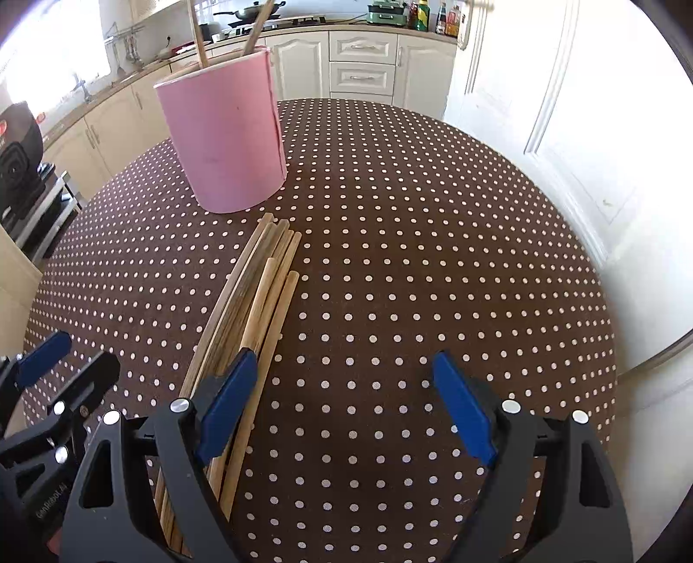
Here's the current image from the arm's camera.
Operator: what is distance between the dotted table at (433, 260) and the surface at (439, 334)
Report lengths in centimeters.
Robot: ~5.0 cm
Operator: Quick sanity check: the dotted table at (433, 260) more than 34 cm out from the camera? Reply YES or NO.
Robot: NO
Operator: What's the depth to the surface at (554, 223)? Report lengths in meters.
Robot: ~0.187 m
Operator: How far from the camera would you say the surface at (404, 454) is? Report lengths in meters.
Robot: ~0.103 m
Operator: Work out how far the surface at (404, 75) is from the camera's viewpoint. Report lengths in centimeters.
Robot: ~122.5 cm
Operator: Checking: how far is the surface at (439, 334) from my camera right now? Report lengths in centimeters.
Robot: ~13.5 cm
